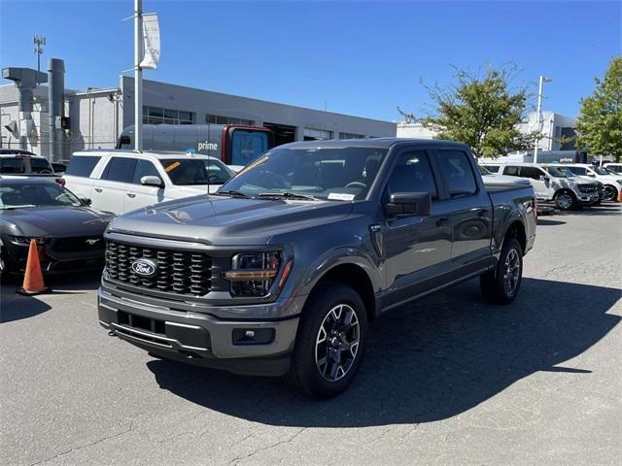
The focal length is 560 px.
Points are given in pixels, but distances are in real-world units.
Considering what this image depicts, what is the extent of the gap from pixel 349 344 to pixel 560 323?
10.3ft

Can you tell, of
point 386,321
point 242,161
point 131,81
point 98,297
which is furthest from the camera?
point 131,81

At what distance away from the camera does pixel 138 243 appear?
3969mm

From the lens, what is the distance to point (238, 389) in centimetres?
432

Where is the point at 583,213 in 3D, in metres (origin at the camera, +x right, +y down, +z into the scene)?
(10.58, -0.77, 21.91)

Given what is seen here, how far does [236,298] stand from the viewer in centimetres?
365

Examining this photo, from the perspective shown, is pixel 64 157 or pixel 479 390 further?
pixel 64 157

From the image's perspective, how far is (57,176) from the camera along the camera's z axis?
11883mm

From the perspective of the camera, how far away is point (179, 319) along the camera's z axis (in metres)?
3.68

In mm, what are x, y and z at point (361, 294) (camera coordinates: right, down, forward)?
(405, 500, 4570)

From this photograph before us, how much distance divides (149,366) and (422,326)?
2854mm

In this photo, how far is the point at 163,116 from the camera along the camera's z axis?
1276 inches

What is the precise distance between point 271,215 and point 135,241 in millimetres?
977

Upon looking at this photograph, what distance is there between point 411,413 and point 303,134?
40.1 meters

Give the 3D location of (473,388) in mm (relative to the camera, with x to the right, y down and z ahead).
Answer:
(1264, 1211, 4383)

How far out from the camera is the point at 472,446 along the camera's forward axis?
11.5ft

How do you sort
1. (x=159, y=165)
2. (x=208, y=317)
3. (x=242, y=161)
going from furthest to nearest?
(x=242, y=161)
(x=159, y=165)
(x=208, y=317)

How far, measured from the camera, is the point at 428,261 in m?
5.21

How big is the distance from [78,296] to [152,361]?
2779 mm

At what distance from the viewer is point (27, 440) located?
3506 millimetres

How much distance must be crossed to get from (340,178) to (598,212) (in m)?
20.8

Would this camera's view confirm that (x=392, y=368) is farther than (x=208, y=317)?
Yes

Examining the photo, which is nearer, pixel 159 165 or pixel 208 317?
pixel 208 317
